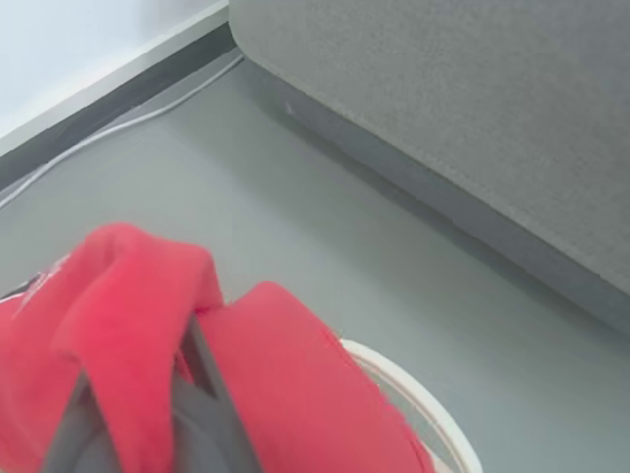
Operator: How much distance separates the camera from the spot at pixel (215,223) (mm)? Reply in plain English.
Robot: The spot at pixel (215,223) lies at roughly 634mm from the camera.
Operator: What's the camera depth reading for the spot at pixel (369,106) (mm)? Reply in plain English.
Robot: The spot at pixel (369,106) is at a depth of 539mm.
Operator: What depth would a depth sensor at the camera report for the spot at pixel (233,153) (mm)? Reply in plain English.
Robot: The spot at pixel (233,153) lies at roughly 700mm from the camera.
